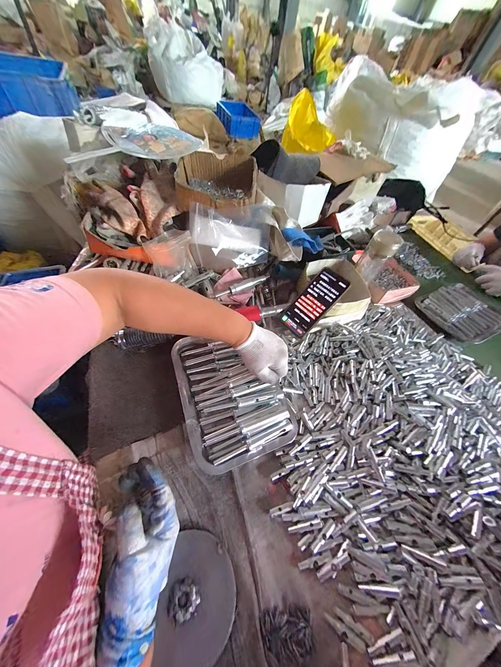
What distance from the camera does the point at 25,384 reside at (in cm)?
21.8

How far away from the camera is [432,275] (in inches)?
30.40

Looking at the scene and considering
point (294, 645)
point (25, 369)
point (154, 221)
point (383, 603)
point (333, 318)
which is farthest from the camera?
point (333, 318)

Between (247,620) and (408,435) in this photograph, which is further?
(408,435)

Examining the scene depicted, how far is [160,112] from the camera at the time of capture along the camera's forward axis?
105.7cm

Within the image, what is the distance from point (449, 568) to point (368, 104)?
2367 millimetres

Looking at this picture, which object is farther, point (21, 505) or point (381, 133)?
point (381, 133)

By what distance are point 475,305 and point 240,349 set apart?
73.4 cm

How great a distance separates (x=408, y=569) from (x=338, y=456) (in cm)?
15.6

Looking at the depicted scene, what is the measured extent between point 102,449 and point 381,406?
0.506 m

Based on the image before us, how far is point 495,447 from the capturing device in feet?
1.304

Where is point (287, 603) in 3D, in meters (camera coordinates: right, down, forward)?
(0.049, 0.363, 0.287)

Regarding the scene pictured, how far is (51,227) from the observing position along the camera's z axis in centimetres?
85.0

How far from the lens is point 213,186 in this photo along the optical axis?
0.545 m

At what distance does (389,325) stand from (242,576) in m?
0.586

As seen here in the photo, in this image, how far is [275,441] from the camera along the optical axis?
0.369 m

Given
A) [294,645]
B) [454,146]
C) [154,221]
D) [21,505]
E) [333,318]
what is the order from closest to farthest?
[21,505], [294,645], [154,221], [333,318], [454,146]

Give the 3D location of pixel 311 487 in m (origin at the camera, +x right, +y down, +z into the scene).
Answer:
(0.098, 0.246, 0.341)

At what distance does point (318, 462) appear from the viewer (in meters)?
0.377

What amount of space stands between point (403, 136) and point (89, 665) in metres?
2.481

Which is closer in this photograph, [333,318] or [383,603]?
[383,603]

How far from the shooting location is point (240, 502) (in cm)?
33.4

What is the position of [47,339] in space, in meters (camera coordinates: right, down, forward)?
(-0.214, 0.007, 0.225)
